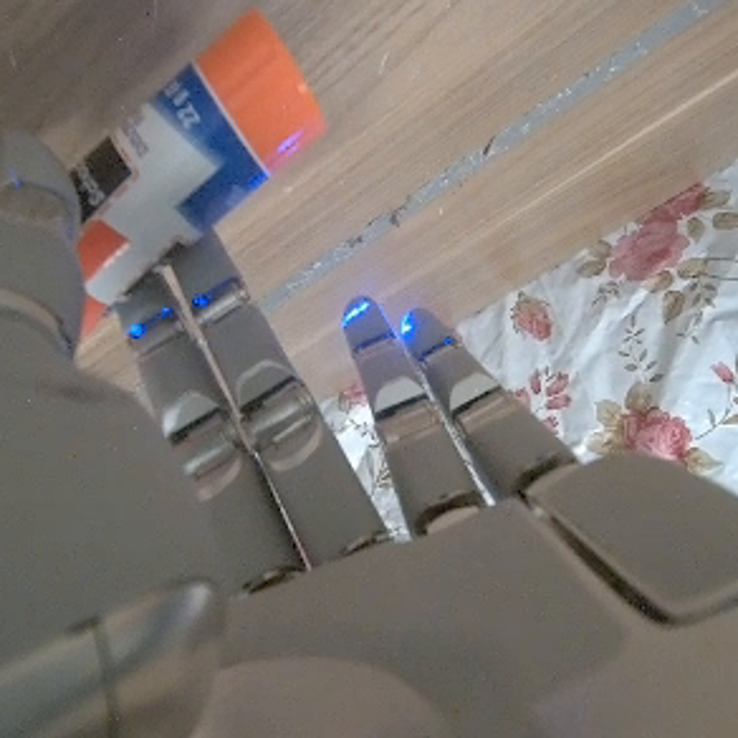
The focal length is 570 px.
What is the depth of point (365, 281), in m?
0.376
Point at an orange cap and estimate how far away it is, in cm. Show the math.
Location: (248, 69)
Edge pixels: (230, 113), (298, 68)
Apparent size = √((298 − 230)² + (113 − 68)²) = 82 px
Real size ≈ 1.6 cm
Depth = focal length × real size / apparent size = 570 × 1.6 / 82 = 11.1 cm
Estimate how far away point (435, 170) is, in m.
0.290
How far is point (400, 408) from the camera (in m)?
0.122
